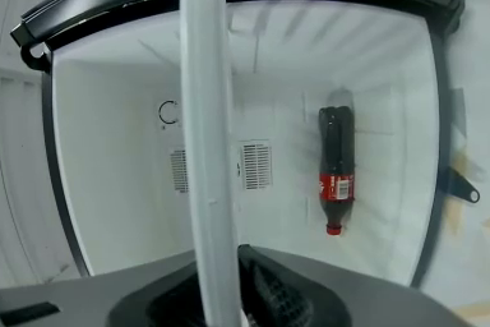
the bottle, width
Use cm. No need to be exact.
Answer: 6 centimetres
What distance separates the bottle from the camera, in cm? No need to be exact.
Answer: 30 centimetres
